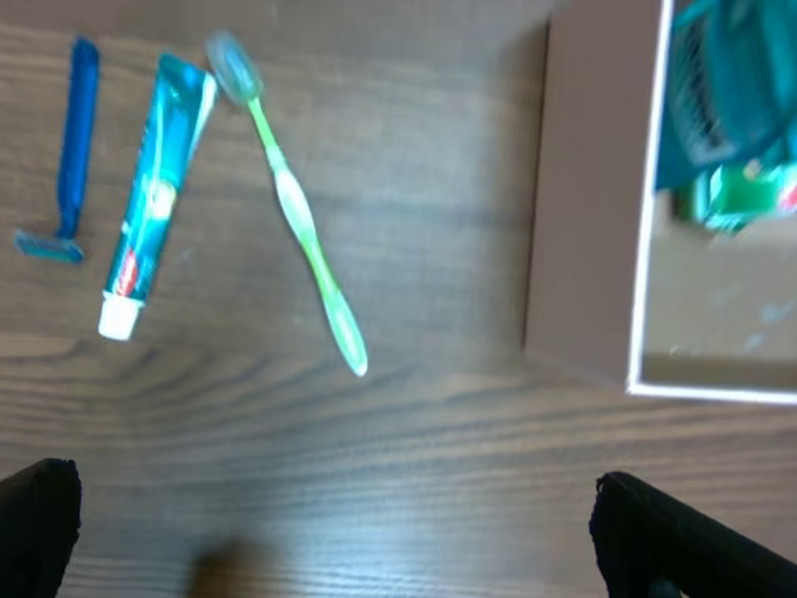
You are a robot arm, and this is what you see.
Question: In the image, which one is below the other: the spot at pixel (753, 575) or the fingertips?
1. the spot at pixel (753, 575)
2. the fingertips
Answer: 1

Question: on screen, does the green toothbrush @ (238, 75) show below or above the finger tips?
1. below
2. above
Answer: 2

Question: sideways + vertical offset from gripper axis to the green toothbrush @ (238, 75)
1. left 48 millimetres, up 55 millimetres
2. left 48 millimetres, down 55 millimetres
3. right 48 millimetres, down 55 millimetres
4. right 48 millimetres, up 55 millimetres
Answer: 1

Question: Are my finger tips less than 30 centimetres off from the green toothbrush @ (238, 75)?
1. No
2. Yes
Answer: 2

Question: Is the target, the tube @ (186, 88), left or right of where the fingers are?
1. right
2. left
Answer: 2

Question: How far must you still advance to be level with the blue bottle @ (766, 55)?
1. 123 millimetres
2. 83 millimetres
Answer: 1

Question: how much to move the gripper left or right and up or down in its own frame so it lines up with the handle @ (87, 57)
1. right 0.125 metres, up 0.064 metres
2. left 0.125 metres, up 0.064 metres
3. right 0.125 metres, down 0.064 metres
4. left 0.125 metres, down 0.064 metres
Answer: 2

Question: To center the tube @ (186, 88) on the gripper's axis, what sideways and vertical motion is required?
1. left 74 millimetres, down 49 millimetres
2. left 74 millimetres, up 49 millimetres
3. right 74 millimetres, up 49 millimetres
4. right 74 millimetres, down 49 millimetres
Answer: 2

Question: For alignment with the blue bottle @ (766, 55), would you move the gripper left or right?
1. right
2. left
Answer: 1

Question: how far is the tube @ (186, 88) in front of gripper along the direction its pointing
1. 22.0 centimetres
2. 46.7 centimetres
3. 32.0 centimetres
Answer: 1

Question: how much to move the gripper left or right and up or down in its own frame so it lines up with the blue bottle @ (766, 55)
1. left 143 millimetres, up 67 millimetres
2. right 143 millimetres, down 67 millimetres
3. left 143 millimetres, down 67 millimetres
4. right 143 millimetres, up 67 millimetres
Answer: 4

